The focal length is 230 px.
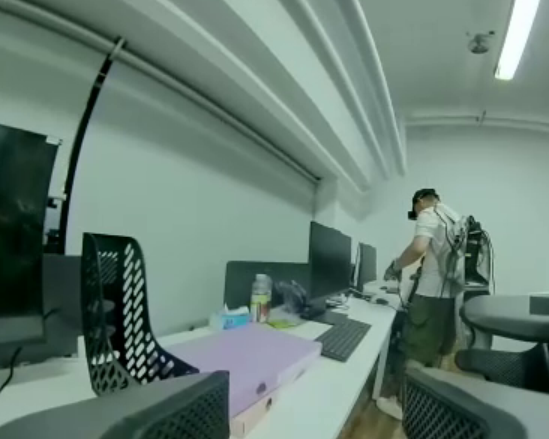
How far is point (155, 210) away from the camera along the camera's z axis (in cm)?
92.6

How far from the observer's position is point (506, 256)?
165.5 cm

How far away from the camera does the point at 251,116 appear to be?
125.9 centimetres

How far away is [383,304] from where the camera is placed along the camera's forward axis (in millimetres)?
1344

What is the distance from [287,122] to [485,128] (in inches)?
103.01

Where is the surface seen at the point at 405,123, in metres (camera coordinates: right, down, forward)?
(1.520, -1.227, 2.409)

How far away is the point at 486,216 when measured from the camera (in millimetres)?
1875

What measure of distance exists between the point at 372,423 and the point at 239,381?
1.401 meters

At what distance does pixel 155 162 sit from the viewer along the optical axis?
3.042ft

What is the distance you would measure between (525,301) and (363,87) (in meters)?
2.514

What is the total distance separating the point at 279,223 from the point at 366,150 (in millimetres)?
1481

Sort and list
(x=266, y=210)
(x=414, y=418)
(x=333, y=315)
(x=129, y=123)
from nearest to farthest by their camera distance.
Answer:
(x=414, y=418)
(x=129, y=123)
(x=333, y=315)
(x=266, y=210)

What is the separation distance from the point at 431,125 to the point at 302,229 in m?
2.079

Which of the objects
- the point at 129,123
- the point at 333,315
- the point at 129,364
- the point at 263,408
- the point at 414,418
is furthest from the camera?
the point at 333,315

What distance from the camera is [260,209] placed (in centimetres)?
147.3

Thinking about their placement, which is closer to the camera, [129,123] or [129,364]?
[129,364]

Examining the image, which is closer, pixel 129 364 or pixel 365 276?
pixel 129 364

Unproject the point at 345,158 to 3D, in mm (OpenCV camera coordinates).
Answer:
(644, -590, 2044)

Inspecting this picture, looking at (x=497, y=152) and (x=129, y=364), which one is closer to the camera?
(x=129, y=364)

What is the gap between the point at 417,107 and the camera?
7.533ft

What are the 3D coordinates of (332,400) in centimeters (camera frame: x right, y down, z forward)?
(10.6, 37.1, 36.1)

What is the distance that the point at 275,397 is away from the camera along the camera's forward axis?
0.355 meters
